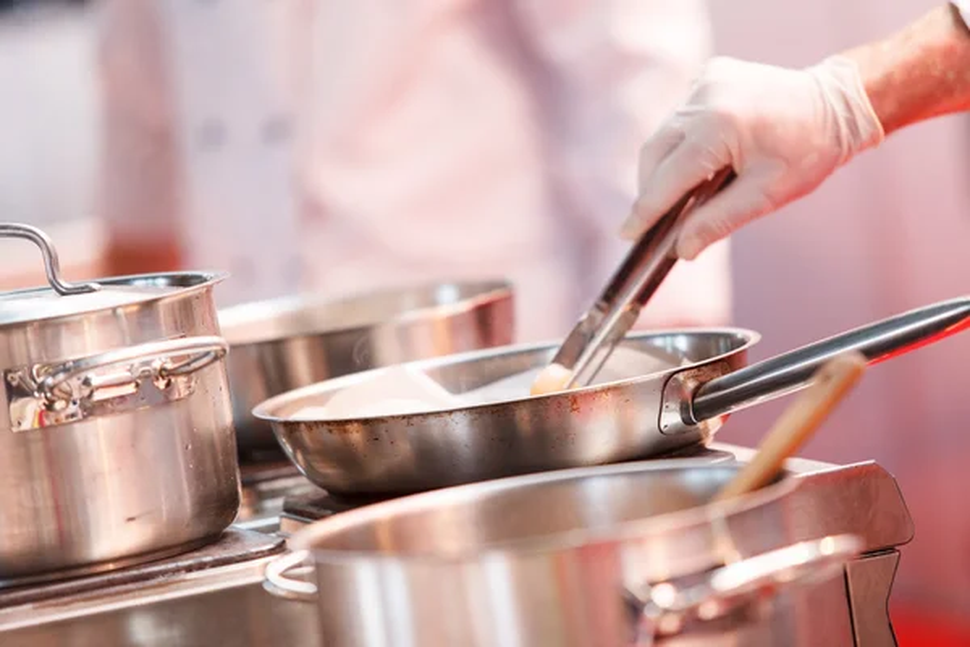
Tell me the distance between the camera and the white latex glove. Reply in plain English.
Looks like 136.1 cm.
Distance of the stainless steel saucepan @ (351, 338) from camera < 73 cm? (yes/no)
no
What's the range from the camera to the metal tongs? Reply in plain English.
Looks like 129.5 cm.
